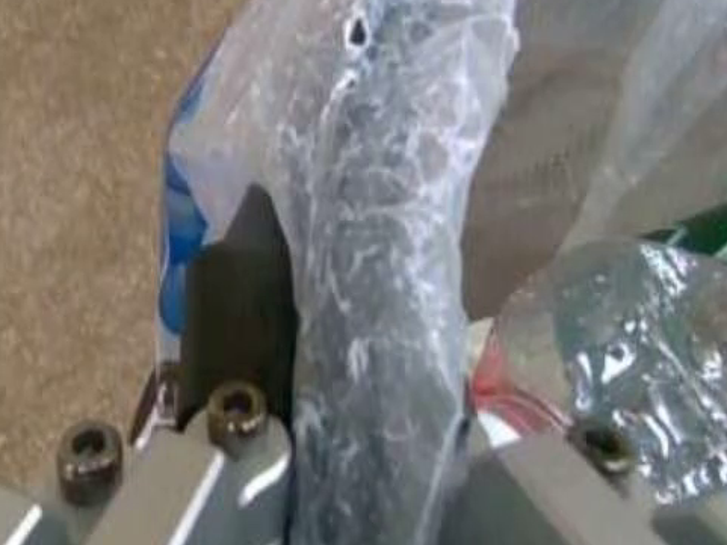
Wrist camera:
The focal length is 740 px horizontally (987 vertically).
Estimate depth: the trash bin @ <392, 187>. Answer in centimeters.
About 9.6 centimeters
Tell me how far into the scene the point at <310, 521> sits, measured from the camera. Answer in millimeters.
About 96 millimeters
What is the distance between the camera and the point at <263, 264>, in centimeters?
About 10.9 centimeters
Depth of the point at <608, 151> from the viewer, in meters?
About 0.214 meters
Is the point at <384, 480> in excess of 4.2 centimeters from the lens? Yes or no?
Yes
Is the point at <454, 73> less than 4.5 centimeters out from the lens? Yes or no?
No
